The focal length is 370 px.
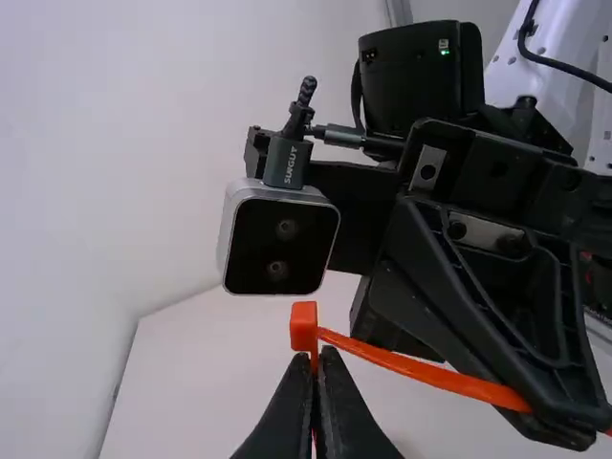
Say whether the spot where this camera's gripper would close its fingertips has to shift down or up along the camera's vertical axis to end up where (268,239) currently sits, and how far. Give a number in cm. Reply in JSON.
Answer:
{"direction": "up", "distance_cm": 3.2}

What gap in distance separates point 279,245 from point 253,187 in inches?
0.87

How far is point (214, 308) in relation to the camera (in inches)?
32.30

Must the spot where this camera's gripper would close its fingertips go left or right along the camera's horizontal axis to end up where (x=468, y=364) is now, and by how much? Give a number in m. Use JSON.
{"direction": "right", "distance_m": 0.041}

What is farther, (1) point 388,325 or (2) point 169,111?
(2) point 169,111

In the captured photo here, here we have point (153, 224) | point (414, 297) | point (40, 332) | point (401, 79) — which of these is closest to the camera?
point (414, 297)

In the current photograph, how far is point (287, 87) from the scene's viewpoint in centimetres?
81.1

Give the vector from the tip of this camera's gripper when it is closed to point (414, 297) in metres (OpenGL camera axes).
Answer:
(0.033, 0.013, -0.031)

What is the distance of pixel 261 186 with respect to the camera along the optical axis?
0.430 feet

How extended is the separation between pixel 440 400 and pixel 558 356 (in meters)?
0.412

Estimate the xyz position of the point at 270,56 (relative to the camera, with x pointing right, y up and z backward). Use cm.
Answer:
(-9.3, 37.1, -78.2)

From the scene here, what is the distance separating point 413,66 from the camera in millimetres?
195

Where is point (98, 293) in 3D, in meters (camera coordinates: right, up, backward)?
(-0.452, -0.126, -0.777)

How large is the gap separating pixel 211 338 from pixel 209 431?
0.731 feet

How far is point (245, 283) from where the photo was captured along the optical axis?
13.4 centimetres

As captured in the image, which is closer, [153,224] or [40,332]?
[40,332]

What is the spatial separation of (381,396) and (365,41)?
1.410ft

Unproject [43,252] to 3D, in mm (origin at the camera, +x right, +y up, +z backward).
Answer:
(-476, -35, -649)

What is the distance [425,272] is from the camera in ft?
0.400

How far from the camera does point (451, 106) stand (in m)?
0.197

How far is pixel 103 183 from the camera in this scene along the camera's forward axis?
78.2 centimetres

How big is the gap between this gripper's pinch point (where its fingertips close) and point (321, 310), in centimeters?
61.0

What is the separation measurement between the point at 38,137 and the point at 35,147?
0.87 inches

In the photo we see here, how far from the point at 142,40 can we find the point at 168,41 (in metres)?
0.047

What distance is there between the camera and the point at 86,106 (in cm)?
72.8

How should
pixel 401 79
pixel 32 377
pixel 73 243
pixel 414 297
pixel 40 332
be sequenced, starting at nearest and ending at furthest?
1. pixel 414 297
2. pixel 401 79
3. pixel 32 377
4. pixel 40 332
5. pixel 73 243

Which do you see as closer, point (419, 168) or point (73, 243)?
point (419, 168)
